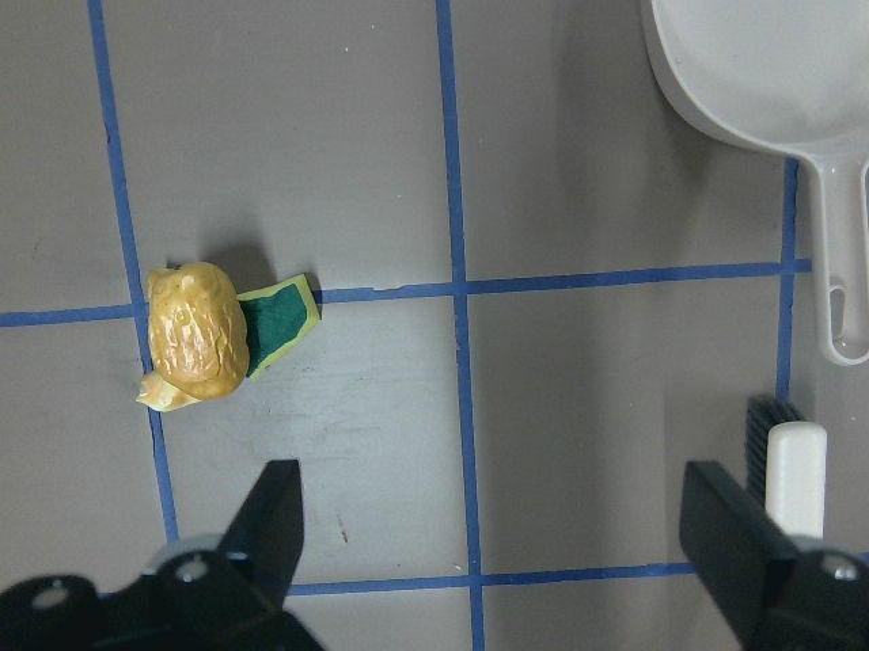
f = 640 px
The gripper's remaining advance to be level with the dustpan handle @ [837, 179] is 9.8in.
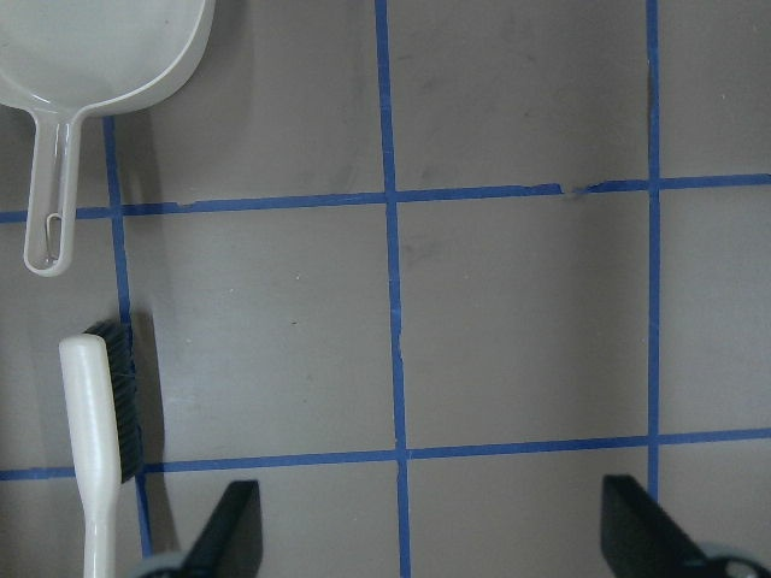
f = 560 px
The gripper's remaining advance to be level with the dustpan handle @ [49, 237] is 10.4in.
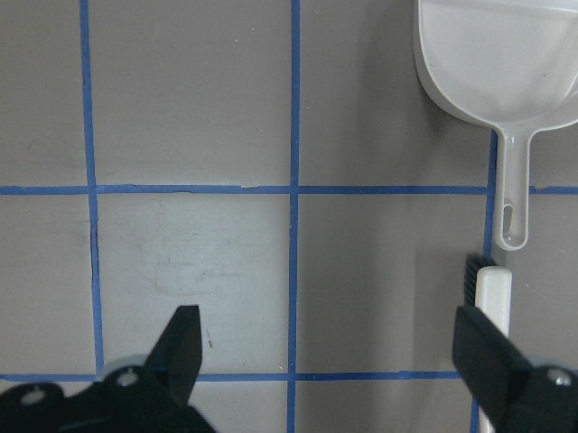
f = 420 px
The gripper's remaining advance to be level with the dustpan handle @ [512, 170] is 11.4in.
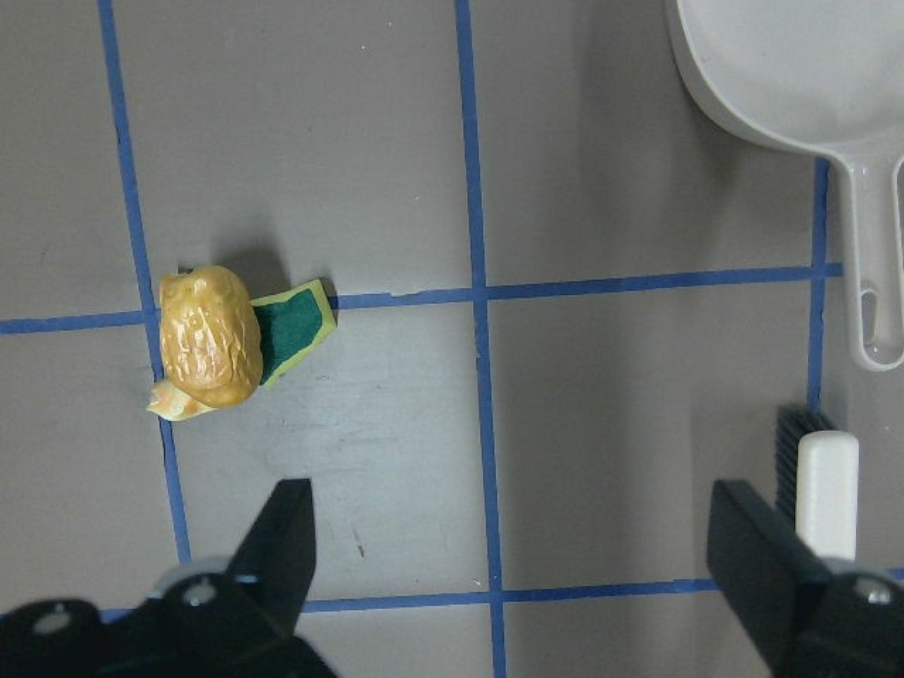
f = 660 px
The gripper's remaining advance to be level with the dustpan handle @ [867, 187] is 9.9in.
